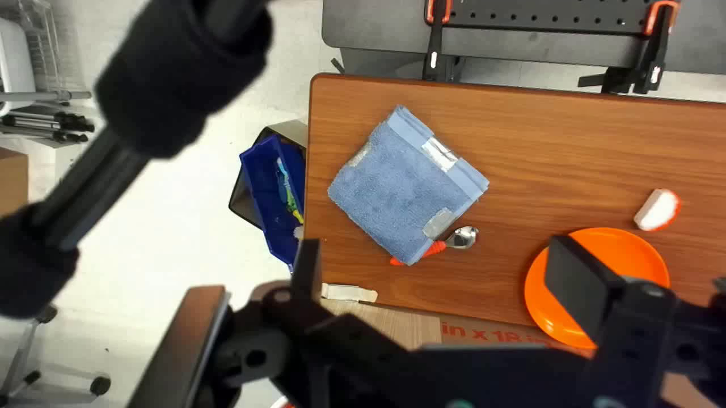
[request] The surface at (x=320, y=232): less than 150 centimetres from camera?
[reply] Yes.
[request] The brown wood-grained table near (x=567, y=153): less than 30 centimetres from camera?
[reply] No.
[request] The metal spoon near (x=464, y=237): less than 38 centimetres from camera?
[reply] No.
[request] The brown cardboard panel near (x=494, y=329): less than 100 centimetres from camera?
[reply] Yes.
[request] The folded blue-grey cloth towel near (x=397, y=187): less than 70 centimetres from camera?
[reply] Yes.
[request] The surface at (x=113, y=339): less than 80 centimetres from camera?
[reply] No.
